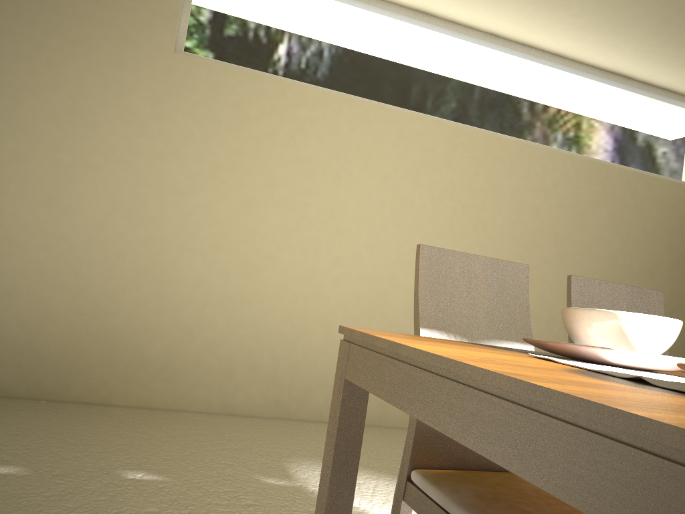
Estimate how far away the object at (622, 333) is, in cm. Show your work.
Endpoints: (563, 322), (678, 336)
Real size: about 24.4 cm
Size in pixels = sqrt((678 - 563)^2 + (336 - 322)^2) = 116 px
Focal length: about 590 px
Distance from the camera = focal length * real size / size in pixels = 590 * 24.4 / 116 = 124.1 cm
